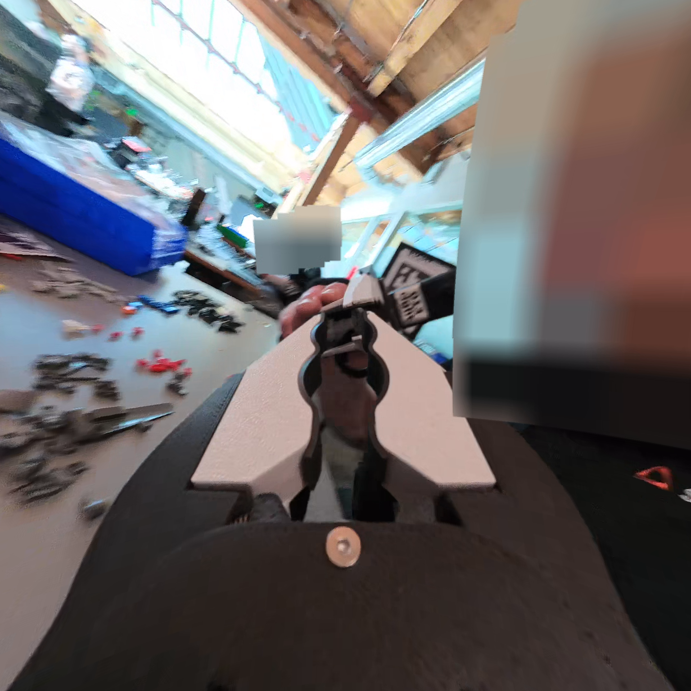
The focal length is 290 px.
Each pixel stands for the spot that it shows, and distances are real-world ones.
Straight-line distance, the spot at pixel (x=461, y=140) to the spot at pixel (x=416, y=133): 928mm.
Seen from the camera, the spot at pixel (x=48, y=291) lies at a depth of 328mm.
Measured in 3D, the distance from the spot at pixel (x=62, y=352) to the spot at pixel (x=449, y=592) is 343mm.
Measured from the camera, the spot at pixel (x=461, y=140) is 3513mm away.
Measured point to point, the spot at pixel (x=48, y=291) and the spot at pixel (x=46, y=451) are 251mm apart.
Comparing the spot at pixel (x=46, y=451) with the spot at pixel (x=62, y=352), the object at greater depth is the spot at pixel (x=62, y=352).
